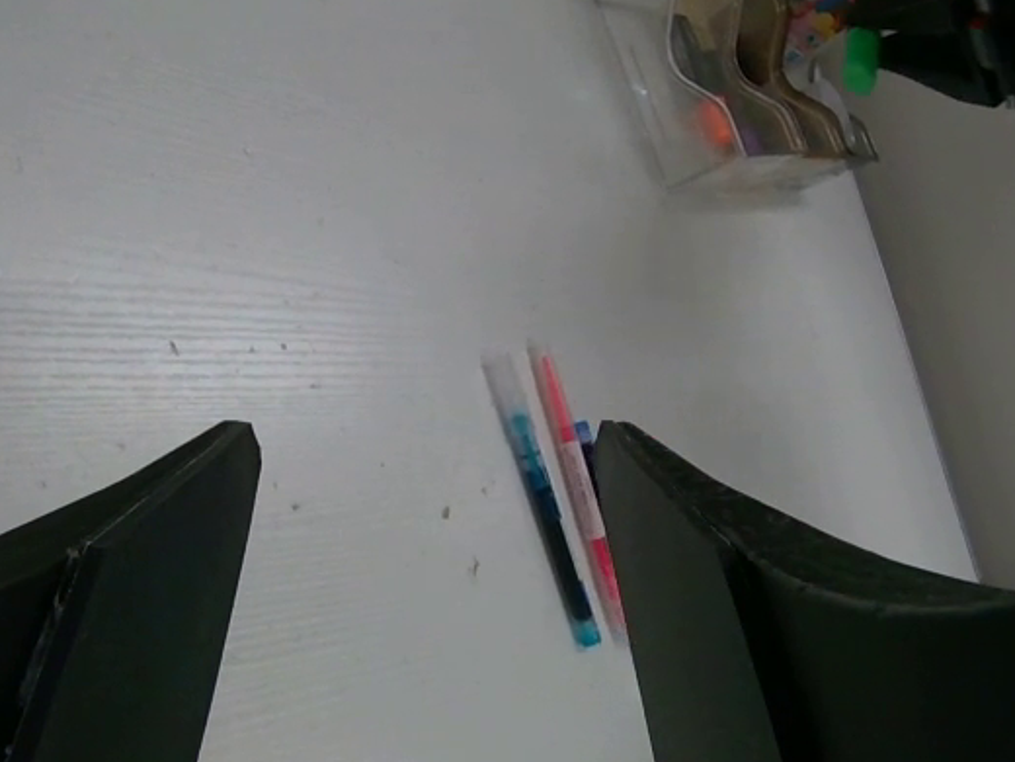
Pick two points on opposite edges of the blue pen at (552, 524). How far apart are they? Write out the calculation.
Real size ≈ 14.2 cm
Endpoints: (495, 355), (593, 646)
Apparent size = √((593 − 495)² + (646 − 355)²) = 307 px
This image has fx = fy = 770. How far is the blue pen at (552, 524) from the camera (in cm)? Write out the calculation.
Depth = focal length × real size ÷ apparent size = 770 × 14.2 ÷ 307 = 35.6 cm
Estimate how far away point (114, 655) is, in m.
0.086
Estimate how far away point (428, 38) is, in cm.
40.7
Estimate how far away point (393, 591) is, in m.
0.298
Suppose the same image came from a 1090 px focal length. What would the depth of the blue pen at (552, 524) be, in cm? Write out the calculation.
Depth = focal length × real size ÷ apparent size = 1090 × 14.2 ÷ 307 = 50.4 cm
